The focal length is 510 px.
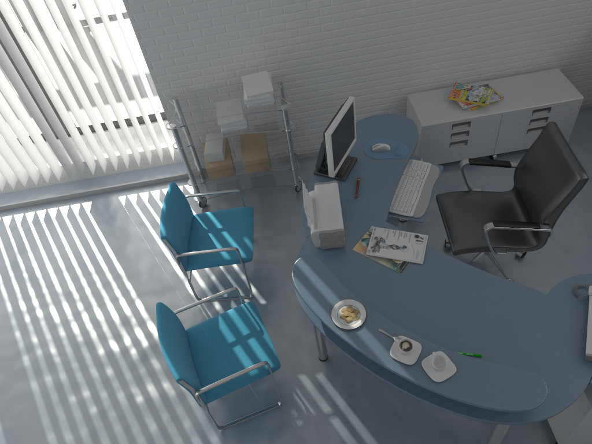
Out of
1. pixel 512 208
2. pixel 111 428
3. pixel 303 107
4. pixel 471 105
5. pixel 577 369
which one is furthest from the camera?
pixel 303 107

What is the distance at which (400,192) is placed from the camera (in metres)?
3.09

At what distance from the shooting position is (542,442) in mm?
2738

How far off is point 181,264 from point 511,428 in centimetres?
215

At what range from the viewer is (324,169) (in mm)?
3207

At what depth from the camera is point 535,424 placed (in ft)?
9.20

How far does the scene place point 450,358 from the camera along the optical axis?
2.16 metres

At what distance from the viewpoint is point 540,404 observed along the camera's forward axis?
2.00 metres

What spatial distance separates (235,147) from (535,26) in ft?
8.16

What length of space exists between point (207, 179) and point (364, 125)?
131 centimetres

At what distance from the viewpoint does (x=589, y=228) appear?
3628mm

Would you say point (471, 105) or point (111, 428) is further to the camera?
point (471, 105)

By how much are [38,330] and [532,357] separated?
10.4ft

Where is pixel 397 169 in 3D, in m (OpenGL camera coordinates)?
(0.63, 0.33, -3.17)

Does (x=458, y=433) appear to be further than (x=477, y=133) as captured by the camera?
No

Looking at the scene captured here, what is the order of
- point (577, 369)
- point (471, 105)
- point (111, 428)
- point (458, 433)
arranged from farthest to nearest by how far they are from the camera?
point (471, 105)
point (111, 428)
point (458, 433)
point (577, 369)

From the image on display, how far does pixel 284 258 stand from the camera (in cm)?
377

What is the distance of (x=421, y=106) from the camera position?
3992mm

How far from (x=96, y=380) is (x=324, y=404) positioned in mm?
1474

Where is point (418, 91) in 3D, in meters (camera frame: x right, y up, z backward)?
(1.00, 1.06, -4.17)

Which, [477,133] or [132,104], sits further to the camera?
[132,104]

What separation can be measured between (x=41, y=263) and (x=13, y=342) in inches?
27.1

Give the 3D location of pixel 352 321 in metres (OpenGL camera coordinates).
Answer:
(0.26, -0.45, -2.33)
